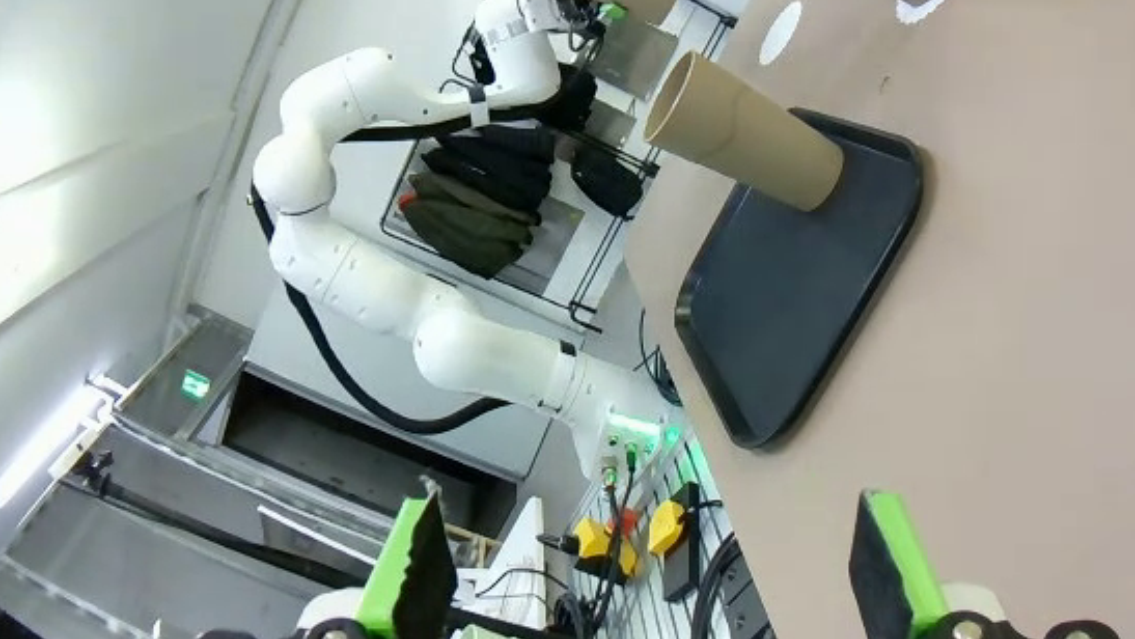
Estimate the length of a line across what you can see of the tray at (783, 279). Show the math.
Actual size ≈ 26.6 cm
Opposite edges: (713, 401), (870, 129)
Size in the image = √((870 - 713)² + (401 - 129)²) = 314 px
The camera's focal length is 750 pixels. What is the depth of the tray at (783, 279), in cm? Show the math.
Depth = focal length · actual size / size in the image = 750 · 26.6 / 314 = 63.5 cm
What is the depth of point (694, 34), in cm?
423.3
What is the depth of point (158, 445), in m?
3.278
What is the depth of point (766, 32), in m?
0.975
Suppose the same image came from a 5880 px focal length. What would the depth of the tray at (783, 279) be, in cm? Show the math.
Depth = focal length · actual size / size in the image = 5880 · 26.6 / 314 = 498.1 cm
